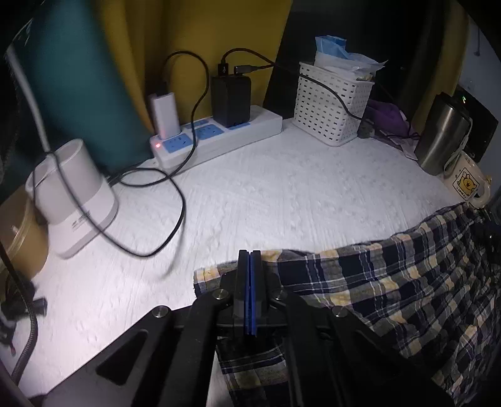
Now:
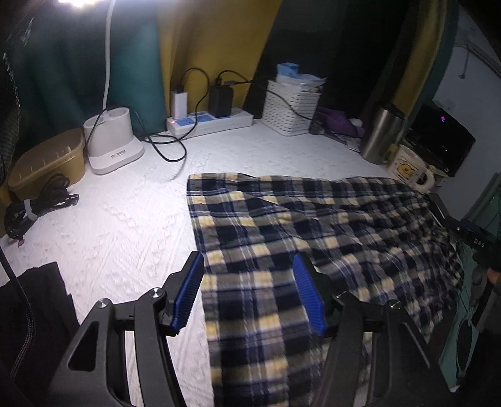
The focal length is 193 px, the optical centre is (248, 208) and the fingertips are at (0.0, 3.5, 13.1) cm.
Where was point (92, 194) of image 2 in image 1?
[59, 297]
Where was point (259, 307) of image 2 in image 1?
out of view
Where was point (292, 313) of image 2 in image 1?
out of view
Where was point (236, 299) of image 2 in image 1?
out of view
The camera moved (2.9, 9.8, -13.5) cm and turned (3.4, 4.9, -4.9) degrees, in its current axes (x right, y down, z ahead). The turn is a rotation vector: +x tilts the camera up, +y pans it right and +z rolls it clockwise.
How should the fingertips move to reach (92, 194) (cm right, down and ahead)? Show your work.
Match in image 1: (59, 297)
Lens distortion: too large to triangulate
Depth ≈ 21.7 cm
Right of the camera ≈ -23.3 cm
Down from the camera ≈ -2.1 cm
Offset = (right, down, depth) − fingertips = (-23.3, -2.1, 21.7) − (0.0, 3.5, 13.1) = (-23.3, -5.6, 8.6) cm
If I closed now, would that point be between the fingertips? no
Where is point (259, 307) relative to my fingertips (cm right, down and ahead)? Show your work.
Match in image 1: out of view, so can't triangulate
Depth ≈ 14.5 cm
Right of the camera ≈ 0.9 cm
Down from the camera ≈ 8.3 cm
Offset = (right, down, depth) − fingertips = (0.9, 8.3, 14.5) − (0.0, 3.5, 13.1) = (0.9, 4.8, 1.4) cm
If I closed now, would that point be between the fingertips? no
